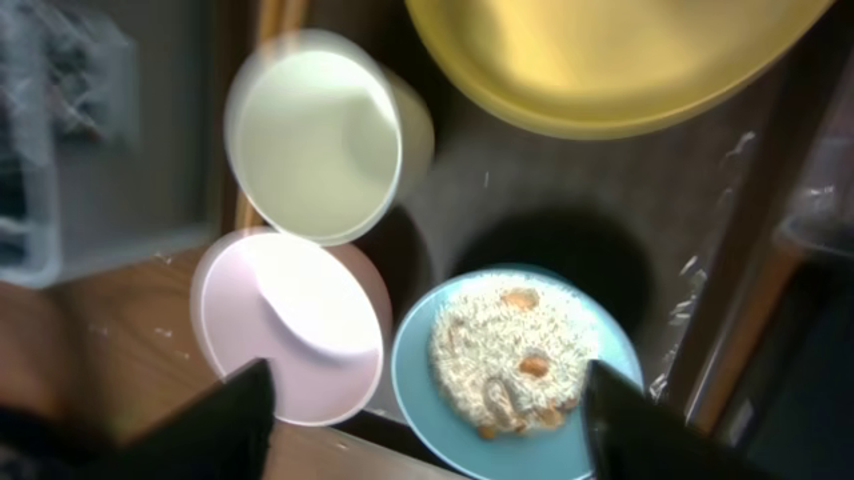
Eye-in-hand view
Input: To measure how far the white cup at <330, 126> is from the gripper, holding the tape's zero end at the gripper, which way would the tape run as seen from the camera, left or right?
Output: left
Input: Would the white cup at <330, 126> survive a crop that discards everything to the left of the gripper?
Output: no
